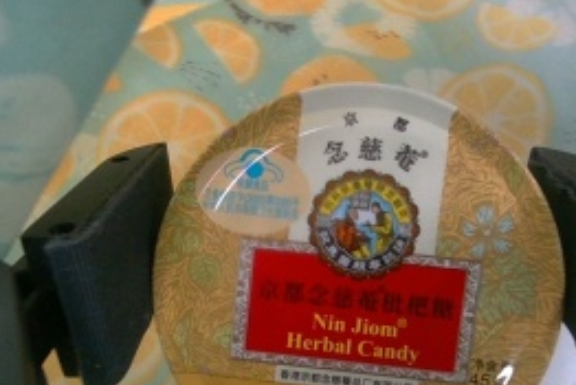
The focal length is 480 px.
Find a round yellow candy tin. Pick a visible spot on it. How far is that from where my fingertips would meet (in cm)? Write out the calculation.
Where the fingertips would meet: pixel (335, 199), depth ≈ 10.8 cm
Round yellow candy tin: pixel (361, 267), depth ≈ 7.3 cm
Forward = object depth - fingertip depth = 7.3 - 10.8 = -3.5 cm
Right of the fingertips ≈ 0.3 cm
Down from the fingertips ≈ 1.2 cm
Total distance = sqrt(forward^2 + right^2 + down^2) = sqrt((-3.5)^2 + 0.3^2 + 1.2^2) = 3.7 cm
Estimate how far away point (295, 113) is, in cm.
7.3
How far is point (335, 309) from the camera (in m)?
0.074
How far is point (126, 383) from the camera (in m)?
0.141
